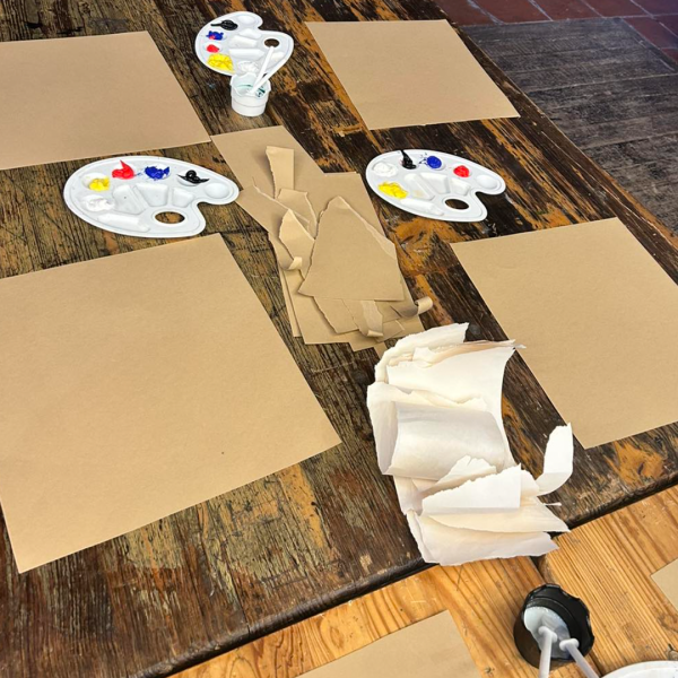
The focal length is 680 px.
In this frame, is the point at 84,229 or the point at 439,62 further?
the point at 439,62

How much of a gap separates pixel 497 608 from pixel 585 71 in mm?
2433

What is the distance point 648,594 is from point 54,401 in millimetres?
670

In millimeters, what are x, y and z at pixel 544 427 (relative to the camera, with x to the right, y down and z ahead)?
(255, 110, 842)

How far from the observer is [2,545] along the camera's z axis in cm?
63

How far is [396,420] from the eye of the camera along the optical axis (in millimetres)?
734

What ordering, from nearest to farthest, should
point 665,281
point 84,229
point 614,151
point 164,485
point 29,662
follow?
point 29,662
point 164,485
point 84,229
point 665,281
point 614,151

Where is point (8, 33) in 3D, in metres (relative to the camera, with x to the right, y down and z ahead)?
(-0.58, -0.54, 1.19)

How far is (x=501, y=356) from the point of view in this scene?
776mm

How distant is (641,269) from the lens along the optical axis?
1.08m

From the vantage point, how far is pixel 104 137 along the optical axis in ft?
3.41

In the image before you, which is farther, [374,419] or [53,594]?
[374,419]

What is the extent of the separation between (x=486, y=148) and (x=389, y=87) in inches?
8.7

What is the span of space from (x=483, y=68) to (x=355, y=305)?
78 centimetres

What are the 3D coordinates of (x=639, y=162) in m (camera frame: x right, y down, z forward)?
(1.04, -0.62, 2.36)

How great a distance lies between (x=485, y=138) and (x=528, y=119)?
14cm

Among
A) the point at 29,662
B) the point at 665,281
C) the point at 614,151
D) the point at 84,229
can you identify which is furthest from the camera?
the point at 614,151

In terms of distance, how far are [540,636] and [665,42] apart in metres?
3.28

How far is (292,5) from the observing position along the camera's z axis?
1.40 m

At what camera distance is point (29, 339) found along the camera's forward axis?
77 cm

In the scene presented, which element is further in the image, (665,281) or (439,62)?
(439,62)

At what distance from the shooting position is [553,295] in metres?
0.99

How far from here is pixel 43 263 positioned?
0.86 meters
